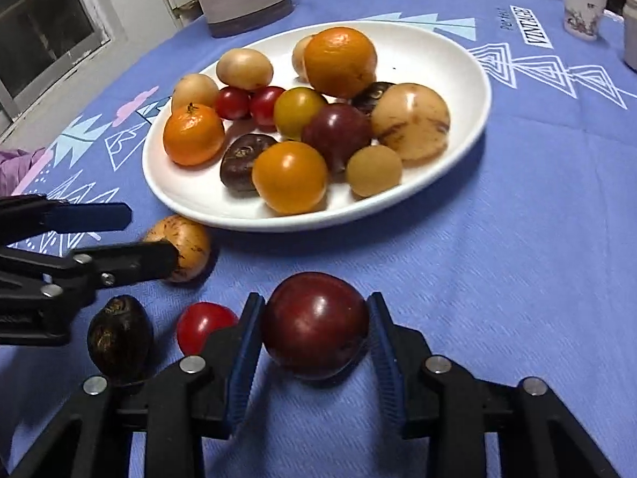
Can you estimate how wide the dark red plum actually is, in millimetres? Roughly is fine. Digits only.

37

In this picture, how far from the camera is the blue tablecloth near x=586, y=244, in millimetres? Roughly is fine. Digits only.

133

What's the camera depth reading for the white plate, in millimetres? Roughly is fine. Digits only.

246

